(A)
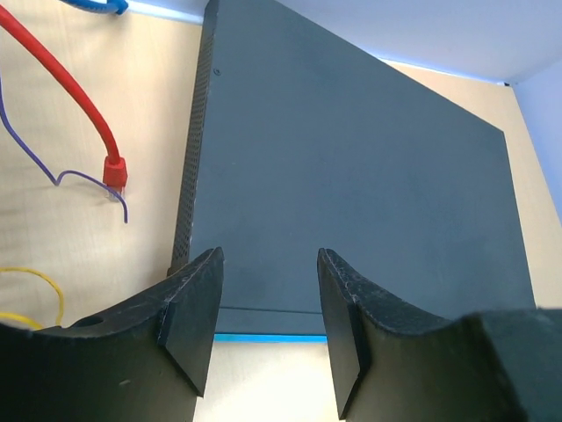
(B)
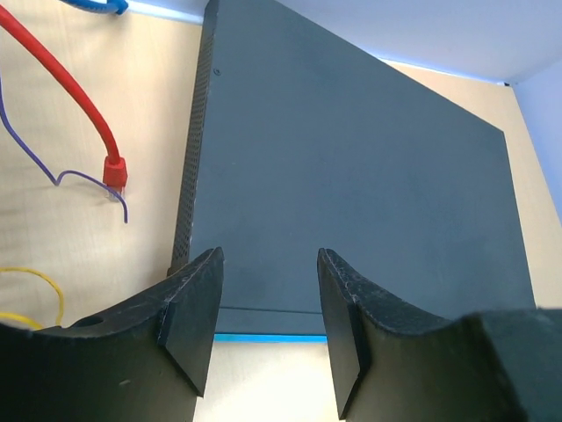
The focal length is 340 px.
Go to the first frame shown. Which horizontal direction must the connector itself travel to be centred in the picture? right
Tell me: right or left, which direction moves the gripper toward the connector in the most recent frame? left
